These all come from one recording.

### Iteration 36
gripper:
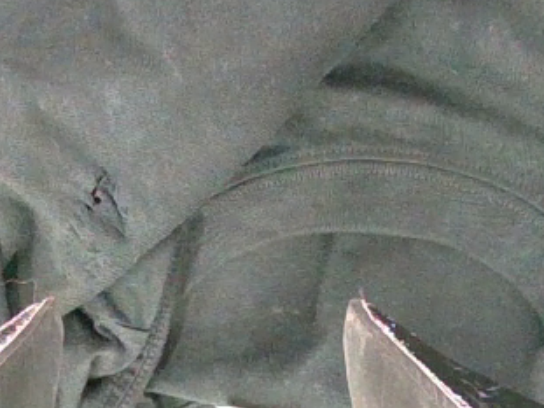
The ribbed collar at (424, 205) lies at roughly 0.21 m from the camera.
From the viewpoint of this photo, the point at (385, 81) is 0.20 m away.
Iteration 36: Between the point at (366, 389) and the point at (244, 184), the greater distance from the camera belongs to the point at (244, 184).
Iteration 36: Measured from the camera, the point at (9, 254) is 0.19 m away.

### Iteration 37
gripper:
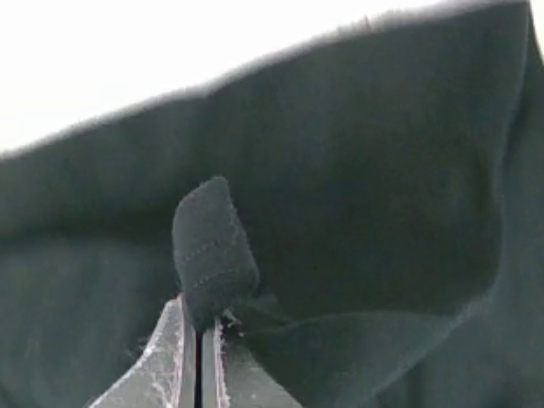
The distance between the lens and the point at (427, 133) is 0.25 m.

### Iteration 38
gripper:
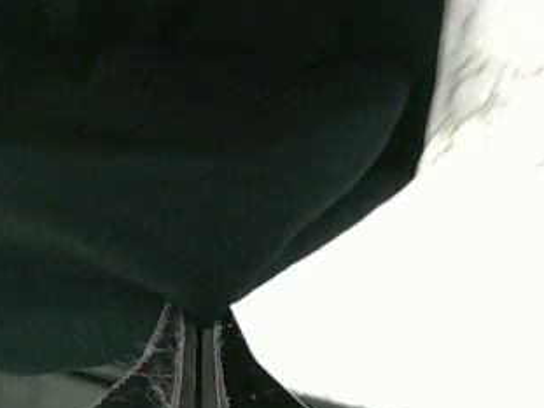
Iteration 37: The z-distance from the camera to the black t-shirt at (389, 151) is 0.26 m.

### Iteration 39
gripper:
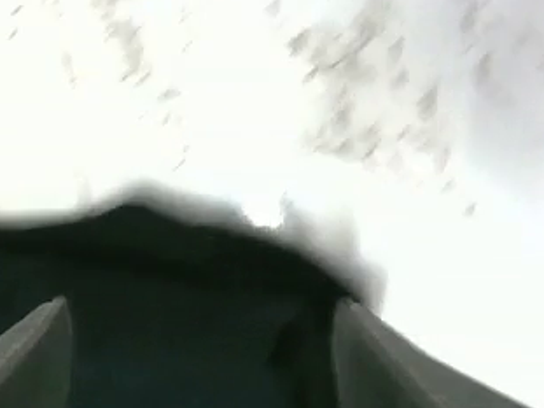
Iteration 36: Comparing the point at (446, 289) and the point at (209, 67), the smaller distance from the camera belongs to the point at (209, 67).
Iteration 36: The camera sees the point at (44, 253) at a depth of 0.19 m.
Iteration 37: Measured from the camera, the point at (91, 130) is 0.26 m away.
